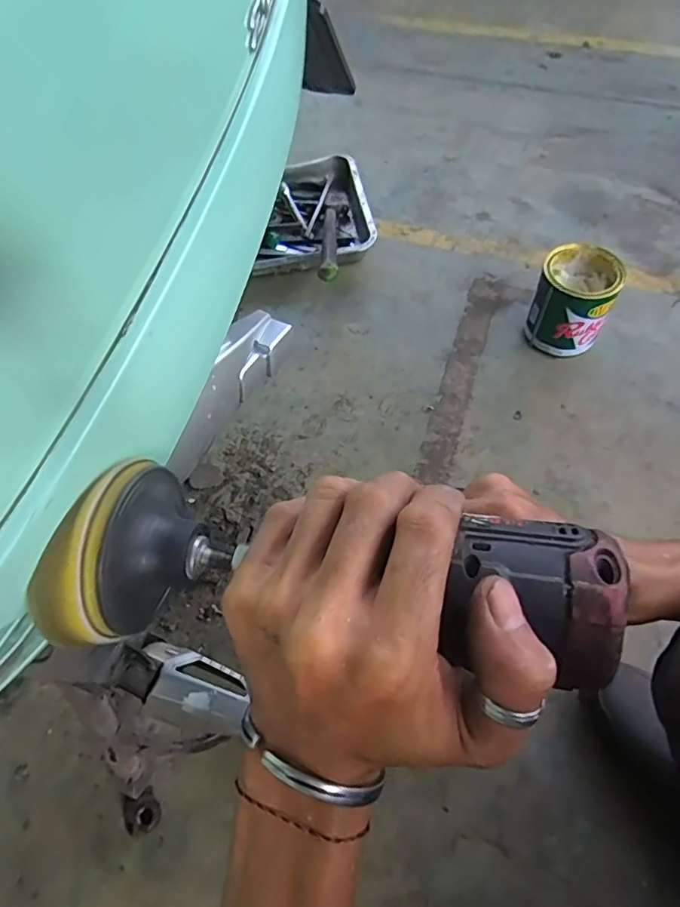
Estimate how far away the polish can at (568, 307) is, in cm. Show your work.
Endpoints: (592, 245), (558, 357)
True size ≈ 17.3 cm
Apparent size = sqrt((592 - 558)^2 + (357 - 245)^2) = 117 px
Focal length ≈ 550 px
Depth = focal length * true size / apparent size = 550 * 17.3 / 117 = 81.3 cm
